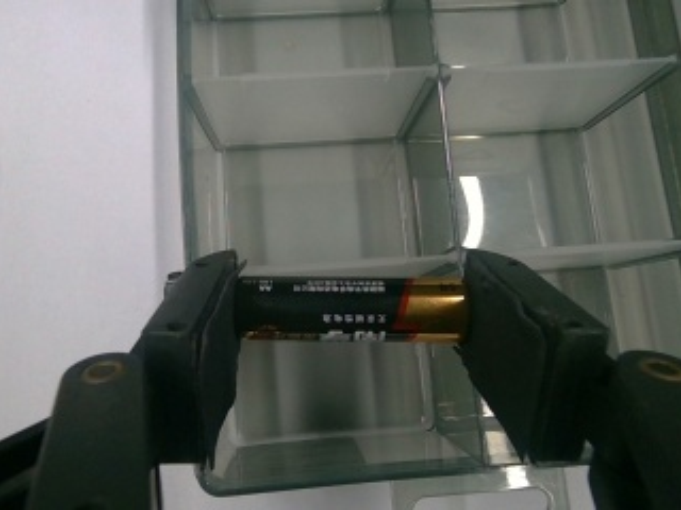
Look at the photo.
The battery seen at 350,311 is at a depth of 84 mm.
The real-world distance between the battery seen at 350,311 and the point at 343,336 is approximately 5 mm.
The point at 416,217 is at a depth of 153 mm.
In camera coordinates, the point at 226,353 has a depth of 80 mm.
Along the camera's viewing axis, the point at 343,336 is 85 mm out.
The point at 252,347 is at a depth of 143 mm.
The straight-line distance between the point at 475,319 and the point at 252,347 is 79 mm.
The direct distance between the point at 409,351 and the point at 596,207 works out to 80 mm.
